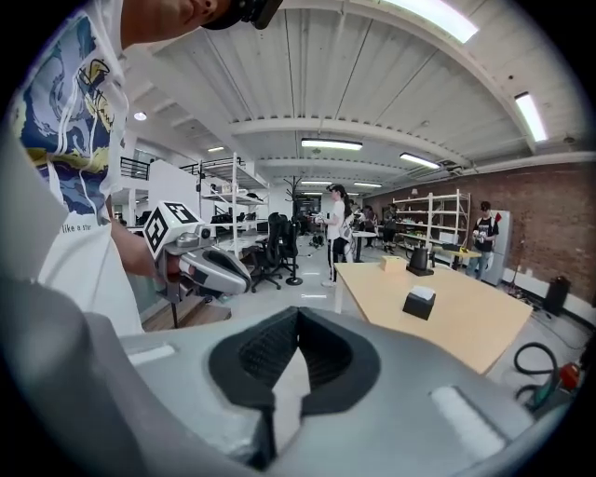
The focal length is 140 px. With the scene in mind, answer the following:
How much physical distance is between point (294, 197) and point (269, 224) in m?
0.576

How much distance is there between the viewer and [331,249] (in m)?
2.187

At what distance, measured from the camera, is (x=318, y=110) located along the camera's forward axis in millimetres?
1788

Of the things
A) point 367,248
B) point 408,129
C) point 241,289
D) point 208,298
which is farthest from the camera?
point 367,248

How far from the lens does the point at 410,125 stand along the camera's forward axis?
1.698 meters

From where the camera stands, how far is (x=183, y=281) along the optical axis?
0.171 meters

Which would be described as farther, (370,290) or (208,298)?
(208,298)

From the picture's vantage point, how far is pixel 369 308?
513 mm

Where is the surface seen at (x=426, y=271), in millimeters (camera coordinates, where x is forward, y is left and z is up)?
(767, -878, -239)

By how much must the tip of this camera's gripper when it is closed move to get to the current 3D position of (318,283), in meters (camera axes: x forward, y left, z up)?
(2.213, -0.315, -0.741)

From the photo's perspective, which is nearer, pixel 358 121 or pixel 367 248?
pixel 358 121

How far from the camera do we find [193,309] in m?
1.157

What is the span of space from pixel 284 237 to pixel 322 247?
2.278 meters

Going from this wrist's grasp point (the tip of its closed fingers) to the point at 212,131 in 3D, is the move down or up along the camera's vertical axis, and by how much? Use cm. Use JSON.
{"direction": "up", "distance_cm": 185.6}

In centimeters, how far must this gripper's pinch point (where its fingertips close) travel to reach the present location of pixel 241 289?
9.4

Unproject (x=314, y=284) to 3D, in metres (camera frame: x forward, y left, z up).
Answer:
(2.275, -0.239, -0.794)

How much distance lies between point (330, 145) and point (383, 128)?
3.568 ft

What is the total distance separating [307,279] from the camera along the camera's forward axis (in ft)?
8.154

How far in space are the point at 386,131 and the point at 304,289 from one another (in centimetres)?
318.0

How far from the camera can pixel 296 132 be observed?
2.474 metres

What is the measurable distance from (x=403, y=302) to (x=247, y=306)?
5.518 ft

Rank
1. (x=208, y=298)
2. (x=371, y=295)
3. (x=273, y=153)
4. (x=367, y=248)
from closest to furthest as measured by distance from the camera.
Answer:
(x=371, y=295) → (x=208, y=298) → (x=273, y=153) → (x=367, y=248)

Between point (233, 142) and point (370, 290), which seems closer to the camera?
point (370, 290)

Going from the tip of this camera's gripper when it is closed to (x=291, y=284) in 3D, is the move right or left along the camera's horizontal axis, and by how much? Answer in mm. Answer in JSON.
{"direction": "left", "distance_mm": 141}

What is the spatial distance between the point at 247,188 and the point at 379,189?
194.20 inches

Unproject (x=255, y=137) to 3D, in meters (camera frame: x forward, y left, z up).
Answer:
(2.580, 0.961, 2.165)

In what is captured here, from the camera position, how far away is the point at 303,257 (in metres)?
3.695
